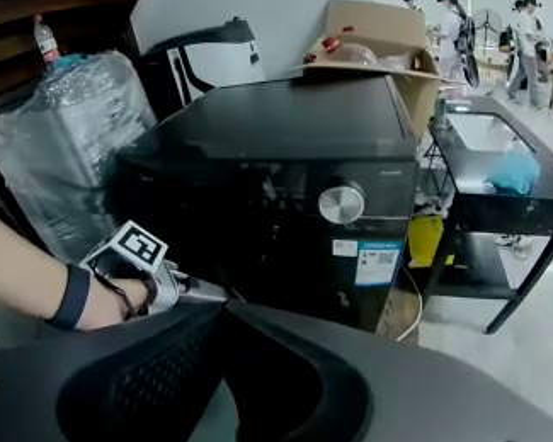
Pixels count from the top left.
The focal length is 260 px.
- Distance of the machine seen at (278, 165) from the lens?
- Looking through the camera, the machine seen at (278, 165) is about 365 millimeters away.
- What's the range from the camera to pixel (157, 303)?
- Pixel (157, 303) has a depth from the camera of 292 millimeters.
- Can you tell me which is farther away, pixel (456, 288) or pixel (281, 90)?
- Ranking pixel (456, 288) and pixel (281, 90) by depth, the farther comes out as pixel (456, 288).
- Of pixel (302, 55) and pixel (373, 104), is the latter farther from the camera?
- No
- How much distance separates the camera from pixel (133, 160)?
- From the viewpoint of this photo, pixel (133, 160) is 469 millimeters away.
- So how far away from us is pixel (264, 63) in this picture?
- In camera coordinates, pixel (264, 63) has a depth of 1521 millimeters.
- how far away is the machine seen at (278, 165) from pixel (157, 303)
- The distance of pixel (157, 303) from the machine seen at (278, 165) is about 244 millimeters.
